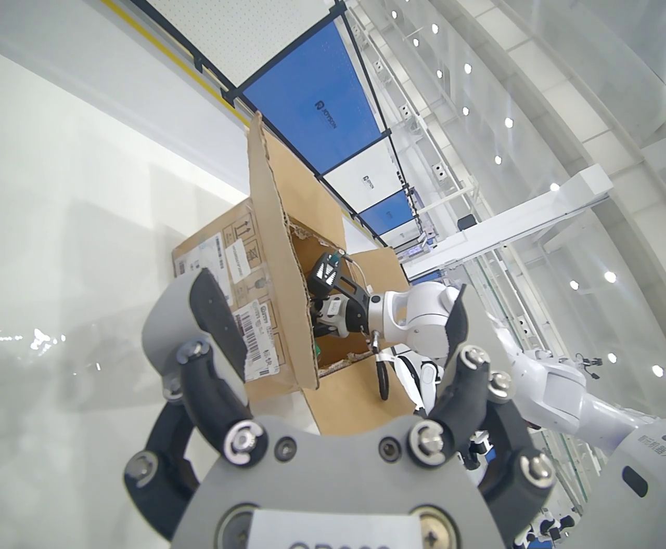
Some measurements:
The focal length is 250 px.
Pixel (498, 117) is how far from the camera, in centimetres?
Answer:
492.7 centimetres
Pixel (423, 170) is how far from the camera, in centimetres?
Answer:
565.9 centimetres
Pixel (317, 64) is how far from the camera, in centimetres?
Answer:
202.1 centimetres
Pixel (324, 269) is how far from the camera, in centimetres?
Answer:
34.5 centimetres
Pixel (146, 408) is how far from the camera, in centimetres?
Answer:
25.3 centimetres
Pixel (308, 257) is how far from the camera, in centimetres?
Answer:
49.8 centimetres
